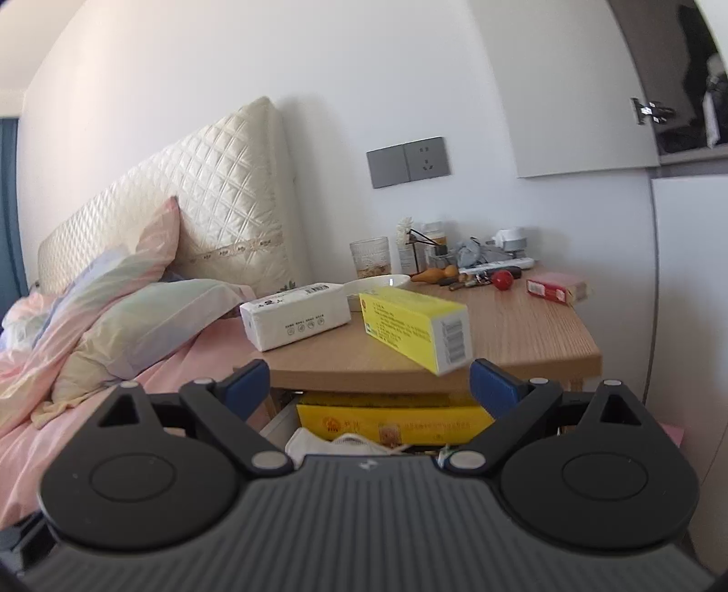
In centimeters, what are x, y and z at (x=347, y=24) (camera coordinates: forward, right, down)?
(64.8, -5.4, -62.5)

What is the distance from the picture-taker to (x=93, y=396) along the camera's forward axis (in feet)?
1.13

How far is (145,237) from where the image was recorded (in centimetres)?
69.1

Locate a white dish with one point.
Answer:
(375, 284)

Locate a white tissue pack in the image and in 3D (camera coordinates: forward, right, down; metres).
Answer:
(296, 316), at (0.426, -0.094, 0.044)

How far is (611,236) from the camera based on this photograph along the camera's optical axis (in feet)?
1.94

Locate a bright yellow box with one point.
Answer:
[412,326]

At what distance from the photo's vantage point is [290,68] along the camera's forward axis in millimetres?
716

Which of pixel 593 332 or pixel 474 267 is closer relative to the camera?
pixel 474 267

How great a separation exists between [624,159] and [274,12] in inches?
37.15

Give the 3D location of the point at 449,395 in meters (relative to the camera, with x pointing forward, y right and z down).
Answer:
(0.348, 0.087, 0.123)

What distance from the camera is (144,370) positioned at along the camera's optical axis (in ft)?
1.44

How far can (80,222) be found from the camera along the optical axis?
95.1 centimetres

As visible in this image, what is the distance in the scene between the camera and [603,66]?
478mm

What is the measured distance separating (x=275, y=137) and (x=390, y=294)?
536 millimetres

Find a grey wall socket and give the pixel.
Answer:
(409,162)

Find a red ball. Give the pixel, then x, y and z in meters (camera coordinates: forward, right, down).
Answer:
[503,279], at (0.475, 0.198, -0.004)

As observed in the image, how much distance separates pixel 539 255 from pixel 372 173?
40.6 centimetres

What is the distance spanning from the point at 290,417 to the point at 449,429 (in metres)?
0.19

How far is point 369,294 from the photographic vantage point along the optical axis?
0.39m

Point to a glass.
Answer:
[370,257]

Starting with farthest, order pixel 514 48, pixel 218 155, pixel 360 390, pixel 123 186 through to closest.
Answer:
pixel 123 186 > pixel 218 155 > pixel 514 48 > pixel 360 390

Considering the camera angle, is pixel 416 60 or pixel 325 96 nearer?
pixel 416 60
